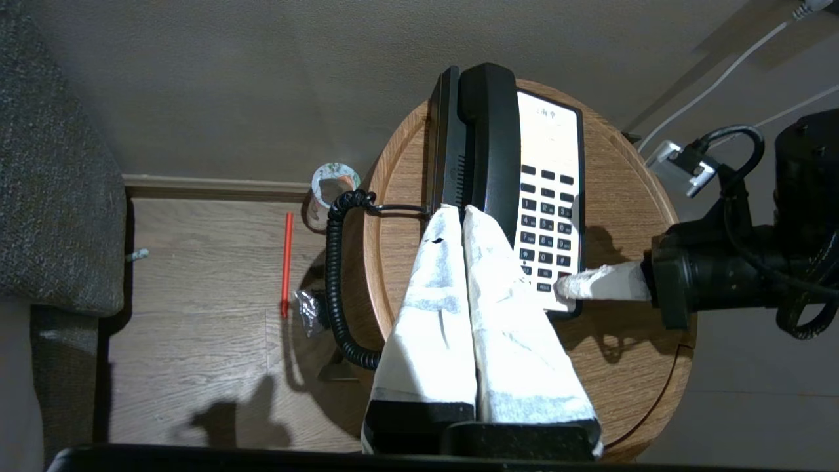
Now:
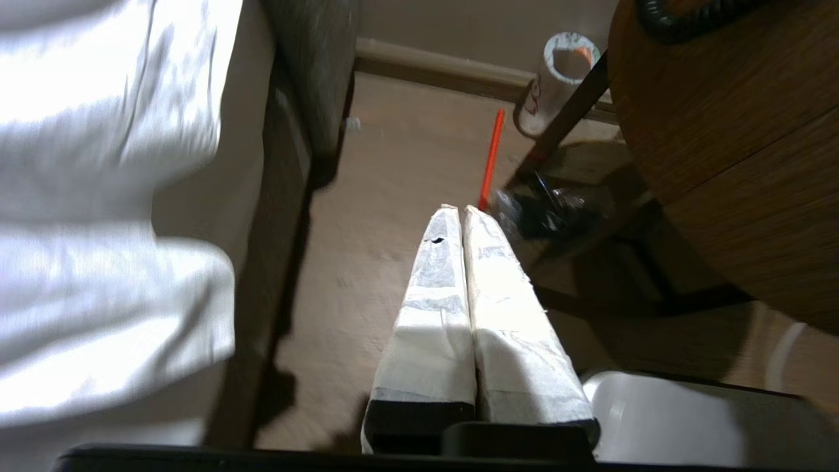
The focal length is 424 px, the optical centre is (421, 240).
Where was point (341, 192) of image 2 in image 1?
[139, 327]
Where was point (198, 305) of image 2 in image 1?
out of view
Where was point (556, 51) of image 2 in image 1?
[322, 182]
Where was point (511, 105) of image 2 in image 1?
[298, 205]
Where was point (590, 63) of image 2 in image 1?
[352, 187]
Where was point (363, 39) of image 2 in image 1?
[134, 176]
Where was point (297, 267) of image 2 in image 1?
[102, 416]
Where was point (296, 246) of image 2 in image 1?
[98, 395]
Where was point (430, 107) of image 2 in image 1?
[219, 221]
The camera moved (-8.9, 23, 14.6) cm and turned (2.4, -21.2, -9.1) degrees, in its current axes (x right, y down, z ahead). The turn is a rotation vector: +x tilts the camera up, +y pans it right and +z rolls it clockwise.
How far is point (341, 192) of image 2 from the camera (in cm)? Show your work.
Same point in image 1: (139, 327)
Lens distortion: small
With the camera's turn undone = (139, 327) rotated by (-2.4, 21.2, 9.1) degrees = (317, 303)
Shift in y = 303 - 192 = 111 px
Pixels from centre = 303 - 240 = 63 px
Depth = (focal length * move down - pixels from centre * move ahead) / shift = (424 * 23 - 63 * 14.6) / 111 = (9752 - 919.8) / 111 = 8832.2 / 111 = 79.6 cm
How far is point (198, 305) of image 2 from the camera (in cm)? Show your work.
Same point in image 1: out of view, so can't triangulate
Depth: about 20.1 cm
